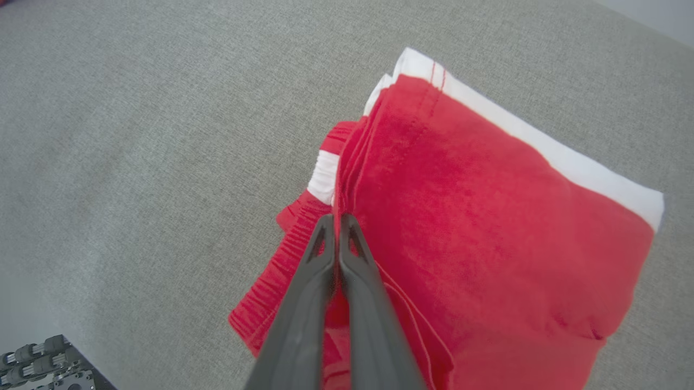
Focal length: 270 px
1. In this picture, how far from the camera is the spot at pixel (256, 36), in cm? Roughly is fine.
20 centimeters
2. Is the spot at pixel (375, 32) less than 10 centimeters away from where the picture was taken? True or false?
false
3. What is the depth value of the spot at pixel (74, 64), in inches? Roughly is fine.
8 inches
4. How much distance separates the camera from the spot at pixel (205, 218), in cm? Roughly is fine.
17 centimeters
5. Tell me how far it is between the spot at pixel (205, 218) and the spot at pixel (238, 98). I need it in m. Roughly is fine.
0.08 meters
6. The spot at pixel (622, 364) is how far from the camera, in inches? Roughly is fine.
5 inches
